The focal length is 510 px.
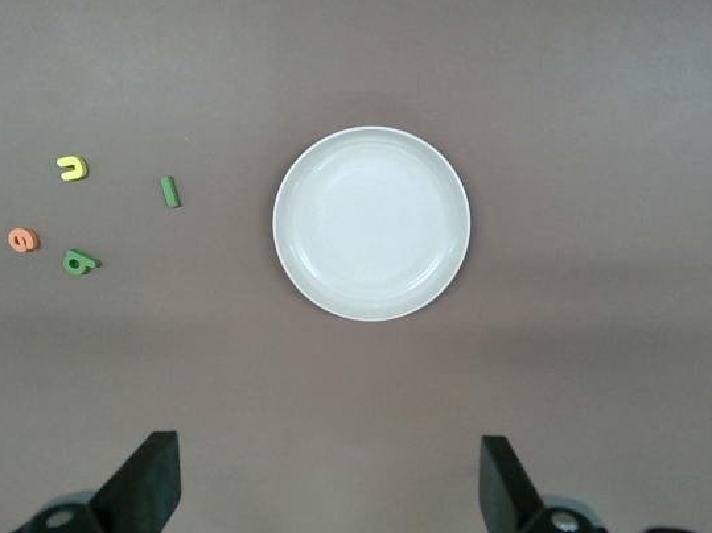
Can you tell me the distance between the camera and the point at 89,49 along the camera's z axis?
1.667ft

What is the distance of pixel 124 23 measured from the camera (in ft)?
1.645

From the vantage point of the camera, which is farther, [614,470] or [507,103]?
[614,470]

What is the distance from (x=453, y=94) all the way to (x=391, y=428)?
0.373 metres

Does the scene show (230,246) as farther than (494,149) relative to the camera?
Yes

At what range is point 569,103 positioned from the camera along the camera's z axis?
0.503 meters

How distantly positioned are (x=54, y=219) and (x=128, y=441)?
268mm

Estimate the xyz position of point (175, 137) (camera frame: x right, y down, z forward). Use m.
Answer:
(-0.185, -0.132, 0.525)

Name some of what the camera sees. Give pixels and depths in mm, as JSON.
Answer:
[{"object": "beige plate", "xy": [371, 223], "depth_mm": 534}]

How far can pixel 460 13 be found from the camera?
1.603ft

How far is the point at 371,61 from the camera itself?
1.645 feet

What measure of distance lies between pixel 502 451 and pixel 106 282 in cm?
53.3

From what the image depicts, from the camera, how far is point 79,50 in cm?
50.9

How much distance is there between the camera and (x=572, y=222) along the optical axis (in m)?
0.529

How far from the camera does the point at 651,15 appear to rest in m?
0.483

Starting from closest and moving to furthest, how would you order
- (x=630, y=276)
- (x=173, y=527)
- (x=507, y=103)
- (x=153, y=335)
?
(x=507, y=103)
(x=630, y=276)
(x=153, y=335)
(x=173, y=527)

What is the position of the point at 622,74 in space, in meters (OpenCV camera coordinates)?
(0.265, -0.191, 0.495)

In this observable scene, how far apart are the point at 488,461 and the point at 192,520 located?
60.3cm
